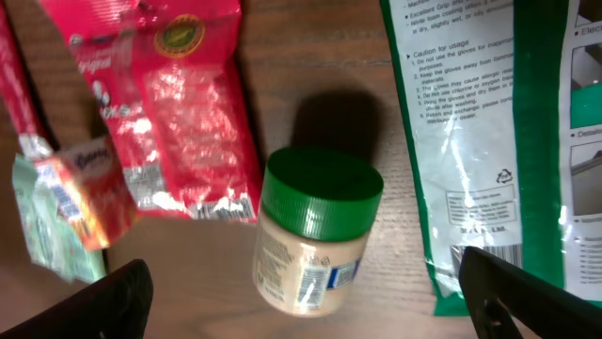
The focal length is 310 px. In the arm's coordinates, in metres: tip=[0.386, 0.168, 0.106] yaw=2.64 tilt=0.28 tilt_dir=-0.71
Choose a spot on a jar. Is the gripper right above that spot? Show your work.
Jar: pixel (323, 186)
Where the gripper would land: (329, 201)
Error right in the image ≈ -0.005 m
Error up in the image ≈ 0.004 m
Image right, in the arm's axes = (cos(yaw), sin(yaw)) = (cos(2.64), sin(2.64)) = (-0.877, 0.481)
Image up, in the arm's axes = (-sin(yaw), cos(yaw)) = (-0.481, -0.877)
Move = error right * image right + error up * image up = -0.005 * (-0.877, 0.481) + 0.004 * (-0.481, -0.877) = (0.002, -0.006) m
Target = tip + move = (0.386, 0.168) + (0.002, -0.006) = (0.388, 0.162) m
Distance to move = sqrt(0.002^2 + (-0.006)^2) = 0.006 m
Lined up (within 0.02 m)? 0.006 < 0.02, so yes
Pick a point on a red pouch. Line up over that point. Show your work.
Red pouch: pixel (153, 46)
Where the gripper would land: (329, 201)
Error right in the image ≈ -0.106 m
Error up in the image ≈ 0.069 m
Image right, in the arm's axes = (cos(yaw), sin(yaw)) = (cos(2.64), sin(2.64)) = (-0.877, 0.481)
Image up, in the arm's axes = (-sin(yaw), cos(yaw)) = (-0.481, -0.877)
Move = error right * image right + error up * image up = -0.106 * (-0.877, 0.481) + 0.069 * (-0.481, -0.877) = (0.060, -0.111) m
Target = tip + move = (0.386, 0.168) + (0.060, -0.111) = (0.446, 0.057) m
Distance to move = sqrt(0.060^2 + (-0.111)^2) = 0.126 m
Lined up before moving (within 0.02 m)? 0.126 >= 0.02, so no
